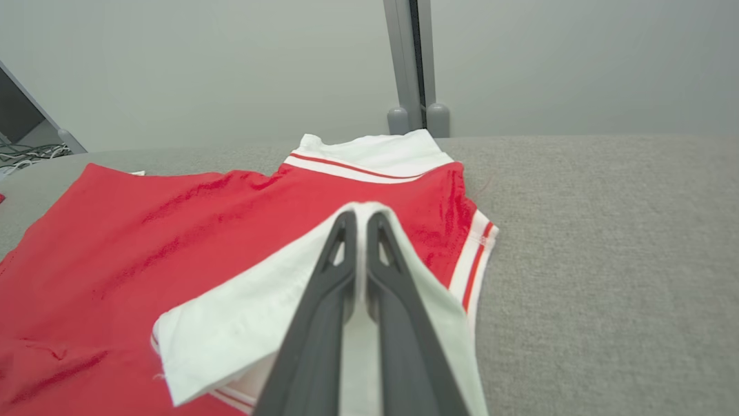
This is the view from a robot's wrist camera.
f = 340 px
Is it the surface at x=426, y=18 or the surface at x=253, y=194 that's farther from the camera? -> surface at x=426, y=18
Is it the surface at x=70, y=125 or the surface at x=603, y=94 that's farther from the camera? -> surface at x=70, y=125
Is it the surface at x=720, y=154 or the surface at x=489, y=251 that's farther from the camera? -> surface at x=720, y=154
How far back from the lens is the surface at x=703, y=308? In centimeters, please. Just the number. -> 16.2
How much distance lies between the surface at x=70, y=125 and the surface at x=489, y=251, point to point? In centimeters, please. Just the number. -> 113.5
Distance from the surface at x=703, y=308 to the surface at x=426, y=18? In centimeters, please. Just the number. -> 46.5
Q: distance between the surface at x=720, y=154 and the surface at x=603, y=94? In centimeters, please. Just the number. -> 30.2
